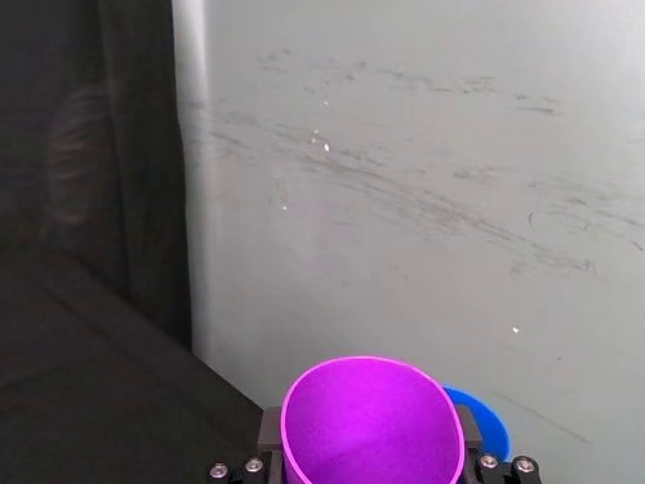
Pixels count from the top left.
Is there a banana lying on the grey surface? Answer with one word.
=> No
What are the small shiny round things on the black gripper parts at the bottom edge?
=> Metal screws or bolts
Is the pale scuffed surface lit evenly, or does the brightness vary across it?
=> The brightness varies, with the upper right looking lighter than the lower parts.
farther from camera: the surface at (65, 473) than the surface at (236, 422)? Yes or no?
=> No
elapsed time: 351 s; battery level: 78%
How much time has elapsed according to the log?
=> The elapsed time is 351 seconds.
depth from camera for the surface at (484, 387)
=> Approximately 0.609 metres
